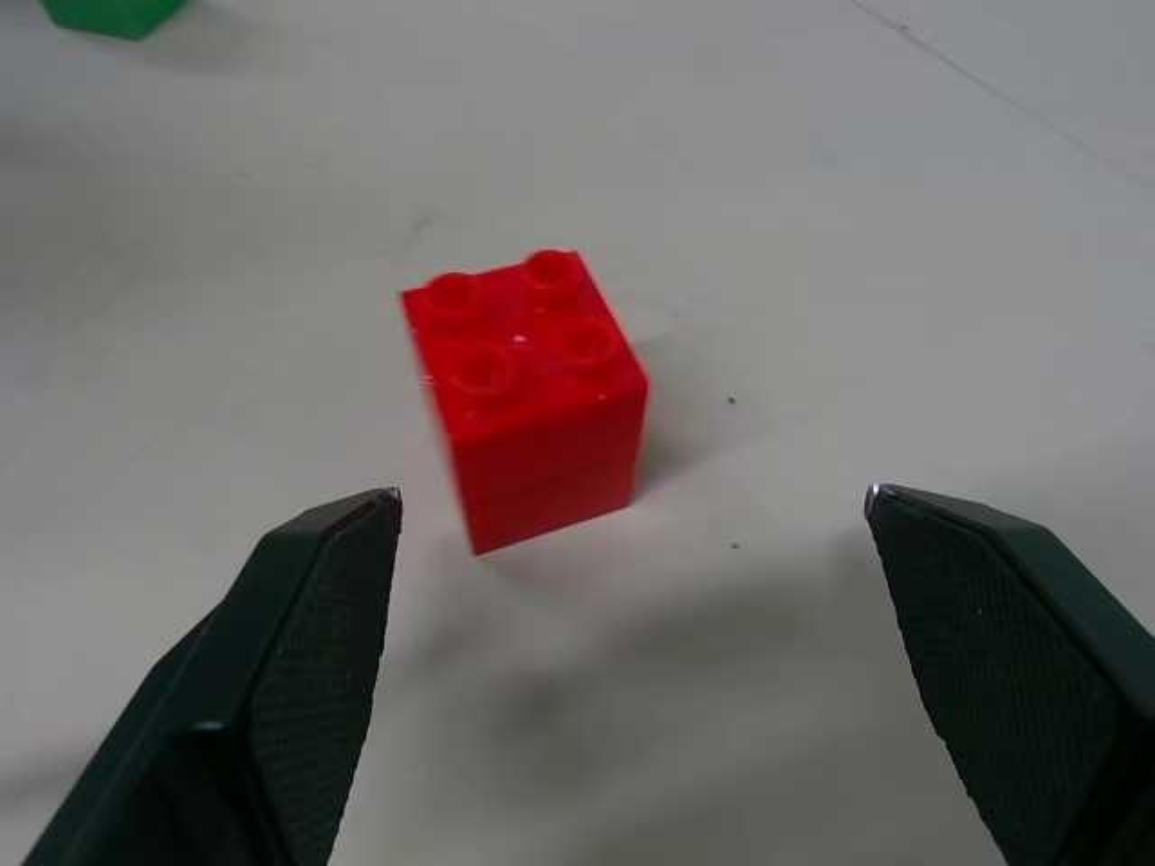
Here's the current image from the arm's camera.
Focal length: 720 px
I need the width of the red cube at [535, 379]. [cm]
Around 2.9 centimeters, I'd say.
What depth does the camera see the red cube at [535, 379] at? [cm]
It's 10.3 centimeters away.
